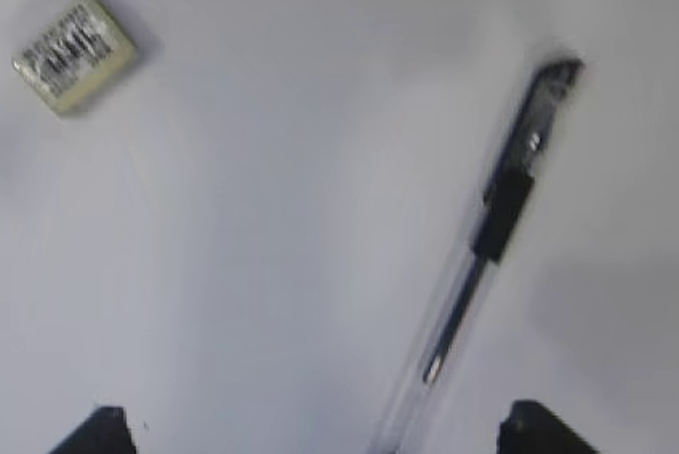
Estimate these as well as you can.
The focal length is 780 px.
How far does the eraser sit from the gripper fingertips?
Approximately 16.7 cm
